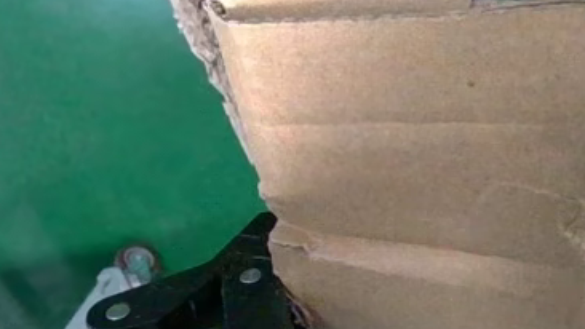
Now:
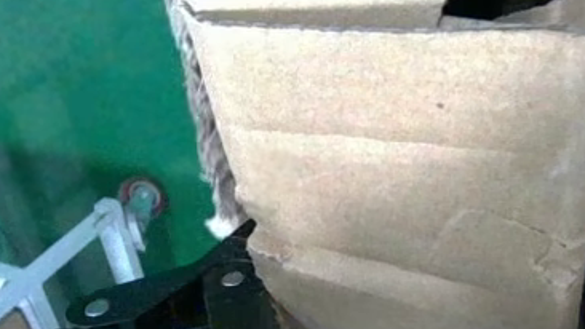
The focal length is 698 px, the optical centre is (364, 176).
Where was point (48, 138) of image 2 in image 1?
[32, 249]
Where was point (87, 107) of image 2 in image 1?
[62, 201]
